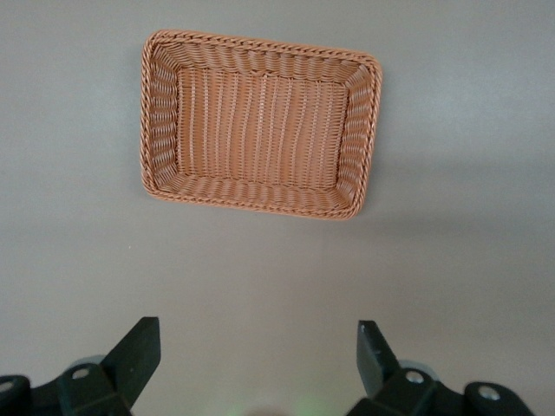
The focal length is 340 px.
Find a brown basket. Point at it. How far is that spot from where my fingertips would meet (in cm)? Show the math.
Where the fingertips would meet: at (259, 338), depth ≈ 16.4 cm
Brown basket: at (257, 125), depth ≈ 54.9 cm
Forward = object depth − fingertip depth = 54.9 − 16.4 = 38.5 cm
Right of the fingertips ≈ -2.7 cm
Down from the fingertips ≈ -20.4 cm
Distance = √(forward² + right² + down²) = √(38.5² + (-2.7)² + (-20.4)²) = 43.7 cm
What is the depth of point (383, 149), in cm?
55.9
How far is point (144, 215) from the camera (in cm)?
58.9
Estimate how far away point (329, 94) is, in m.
0.54
